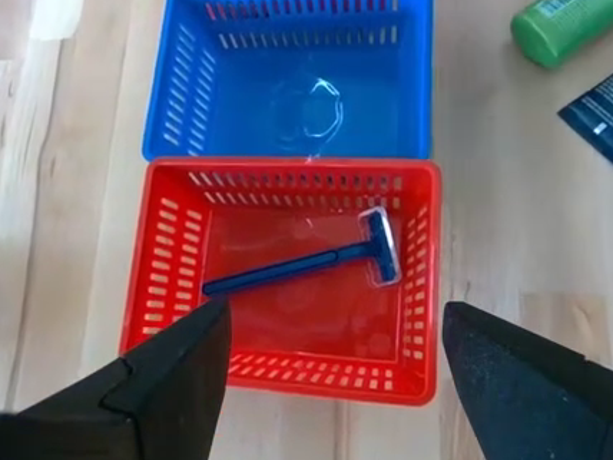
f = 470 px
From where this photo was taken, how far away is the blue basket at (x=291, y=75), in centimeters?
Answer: Approximately 31.2 cm.
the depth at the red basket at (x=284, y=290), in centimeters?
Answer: It's 27.7 cm away.
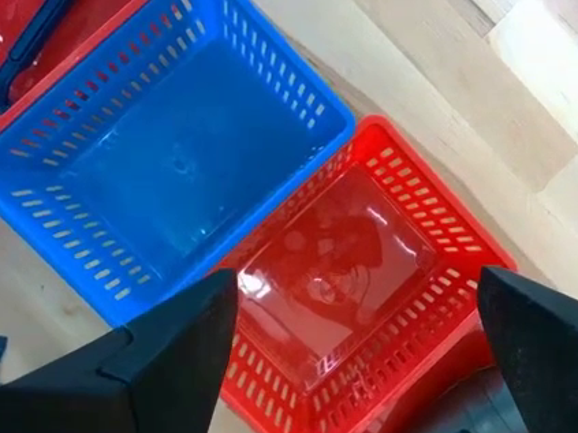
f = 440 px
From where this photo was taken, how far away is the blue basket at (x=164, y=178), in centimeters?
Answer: Approximately 27.2 cm.
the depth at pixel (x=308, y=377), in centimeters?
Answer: It's 27.8 cm away.
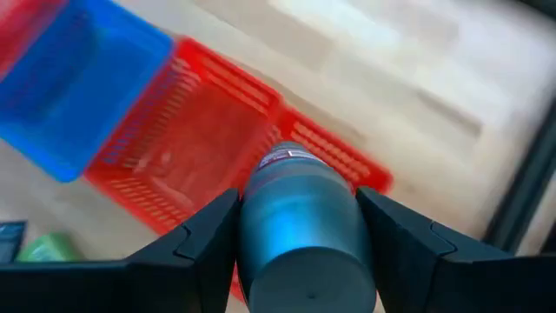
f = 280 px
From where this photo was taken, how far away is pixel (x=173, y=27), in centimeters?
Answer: Approximately 31.7 cm.
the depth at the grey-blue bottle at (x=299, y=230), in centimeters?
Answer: It's 7.3 cm away.
